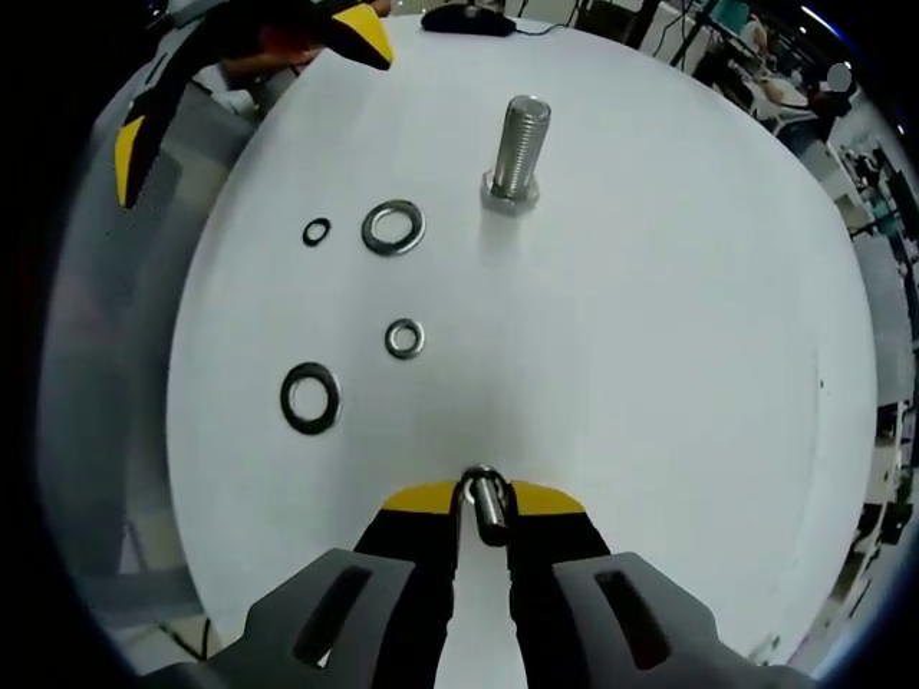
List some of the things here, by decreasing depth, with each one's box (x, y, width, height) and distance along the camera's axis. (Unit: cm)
- metal washer: [362, 200, 63, 57]; 15.1 cm
- metal washer: [385, 319, 40, 41]; 14.2 cm
- large silver bolt: [481, 95, 70, 119]; 13.9 cm
- small black ring: [280, 362, 62, 73]; 13.5 cm

